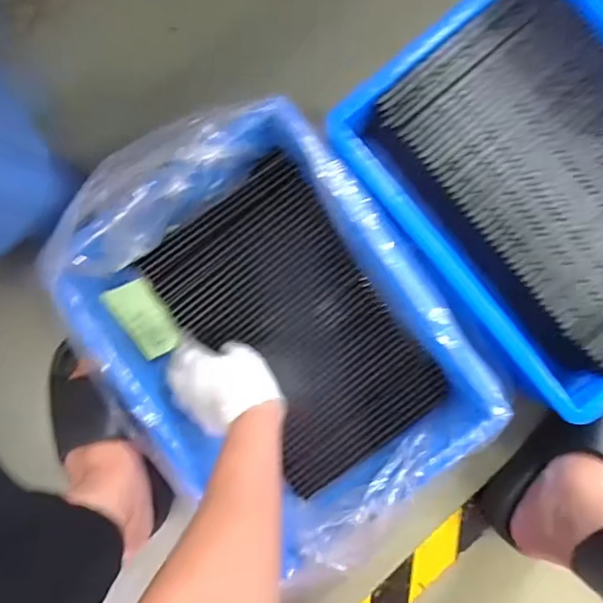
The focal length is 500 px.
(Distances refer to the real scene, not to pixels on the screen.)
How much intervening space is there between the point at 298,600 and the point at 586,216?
55.3 centimetres

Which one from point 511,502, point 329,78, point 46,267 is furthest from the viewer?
point 329,78

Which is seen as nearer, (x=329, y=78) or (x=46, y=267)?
(x=46, y=267)

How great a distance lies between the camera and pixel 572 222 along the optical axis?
527mm

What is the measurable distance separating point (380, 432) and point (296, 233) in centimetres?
25.7

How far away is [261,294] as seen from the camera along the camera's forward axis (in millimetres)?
609

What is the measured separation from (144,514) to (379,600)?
1.005 ft

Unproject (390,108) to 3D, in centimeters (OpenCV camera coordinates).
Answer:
(9.3, -20.2, 52.7)

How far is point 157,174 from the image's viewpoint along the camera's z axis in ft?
1.664

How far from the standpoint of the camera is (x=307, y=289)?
1.993 feet

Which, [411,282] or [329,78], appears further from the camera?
[329,78]

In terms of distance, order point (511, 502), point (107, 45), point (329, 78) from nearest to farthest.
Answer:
point (511, 502) → point (107, 45) → point (329, 78)

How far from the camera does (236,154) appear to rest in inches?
21.21

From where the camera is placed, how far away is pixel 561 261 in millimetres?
530

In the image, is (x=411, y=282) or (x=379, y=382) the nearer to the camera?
(x=411, y=282)

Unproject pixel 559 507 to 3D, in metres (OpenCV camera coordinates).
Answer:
(0.249, 0.198, 0.484)

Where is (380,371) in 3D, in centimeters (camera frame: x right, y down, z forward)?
(9.5, 8.4, 60.3)

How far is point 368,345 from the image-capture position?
60.4 cm

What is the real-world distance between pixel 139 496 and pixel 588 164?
1.919 feet

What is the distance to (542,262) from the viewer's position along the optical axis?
53.1 centimetres

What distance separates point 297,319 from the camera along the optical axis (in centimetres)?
60.8

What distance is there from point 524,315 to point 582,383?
101 mm

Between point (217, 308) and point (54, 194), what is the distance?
0.731 feet
